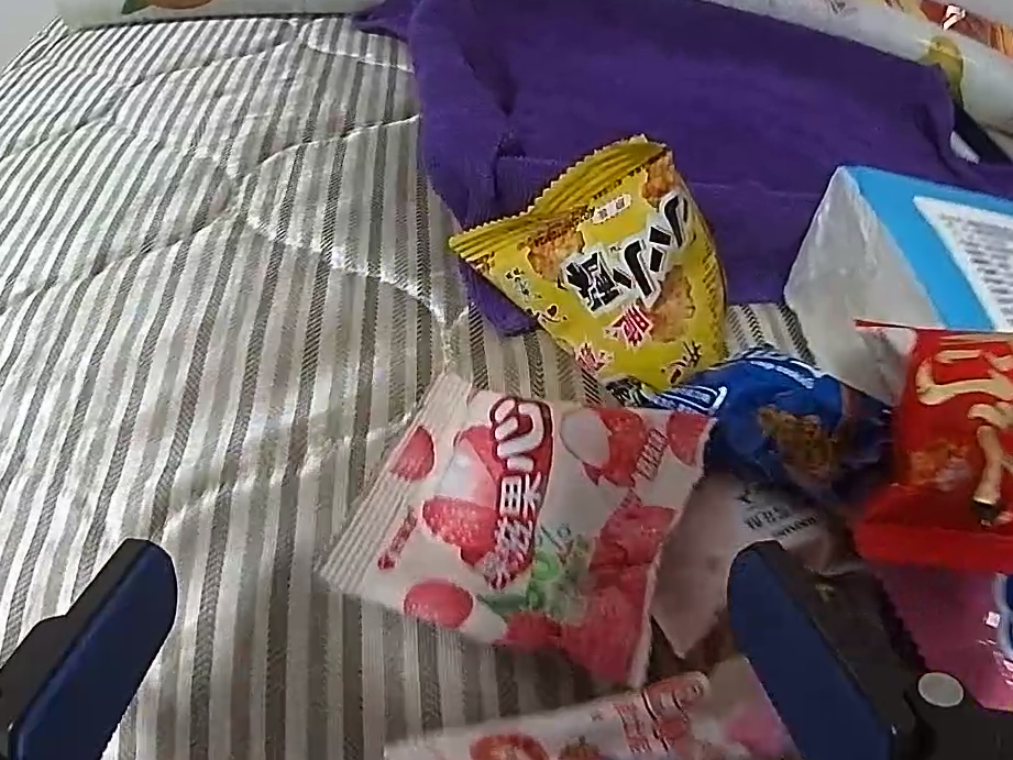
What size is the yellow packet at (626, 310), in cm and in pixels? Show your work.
True size ≈ 5.8 cm
Opposite edges: (551, 184), (670, 384)
Size in the image = √((670 - 551)² + (384 - 184)²) = 233 px
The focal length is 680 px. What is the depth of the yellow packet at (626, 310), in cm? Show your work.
Distance from the camera = focal length × true size / size in the image = 680 × 5.8 / 233 = 16.9 cm
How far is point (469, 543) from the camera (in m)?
0.141
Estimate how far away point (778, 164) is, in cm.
27.8
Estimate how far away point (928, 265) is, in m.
0.150
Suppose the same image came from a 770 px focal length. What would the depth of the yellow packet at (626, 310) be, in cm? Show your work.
Distance from the camera = focal length × true size / size in the image = 770 × 5.8 / 233 = 19.2 cm
